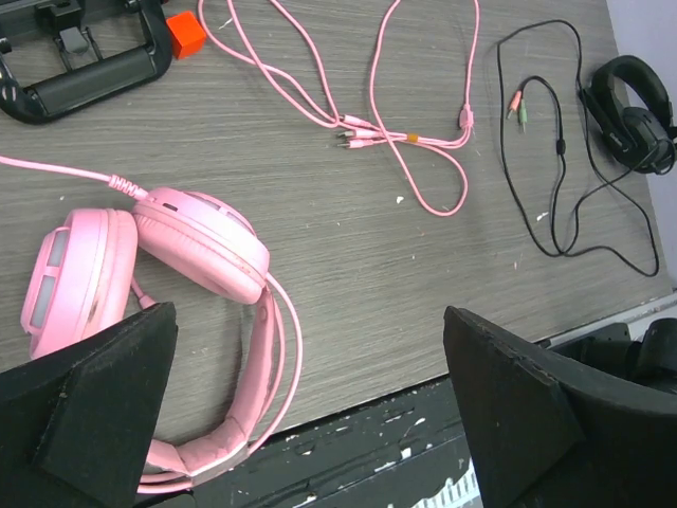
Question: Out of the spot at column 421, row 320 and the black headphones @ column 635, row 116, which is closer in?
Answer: Of the two, the spot at column 421, row 320 and the black headphones @ column 635, row 116, the one nearest the camera is the spot at column 421, row 320.

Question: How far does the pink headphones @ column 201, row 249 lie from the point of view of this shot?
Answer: The pink headphones @ column 201, row 249 have a depth from the camera of 11.2 in.

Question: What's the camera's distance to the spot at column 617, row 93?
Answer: In this image, the depth of the spot at column 617, row 93 is roughly 29.4 in.

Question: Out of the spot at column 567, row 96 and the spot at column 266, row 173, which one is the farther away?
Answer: Of the spot at column 567, row 96 and the spot at column 266, row 173, the one sitting further away is the spot at column 567, row 96.

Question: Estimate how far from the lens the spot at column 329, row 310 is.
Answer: The camera sees the spot at column 329, row 310 at a depth of 17.0 in.

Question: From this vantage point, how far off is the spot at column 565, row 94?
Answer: The camera depth at the spot at column 565, row 94 is 26.5 in.

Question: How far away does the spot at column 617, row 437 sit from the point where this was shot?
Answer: From the viewpoint of this photo, the spot at column 617, row 437 is 2.6 in away.

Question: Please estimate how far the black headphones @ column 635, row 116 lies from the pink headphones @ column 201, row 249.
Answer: The distance from the black headphones @ column 635, row 116 to the pink headphones @ column 201, row 249 is 25.8 in.

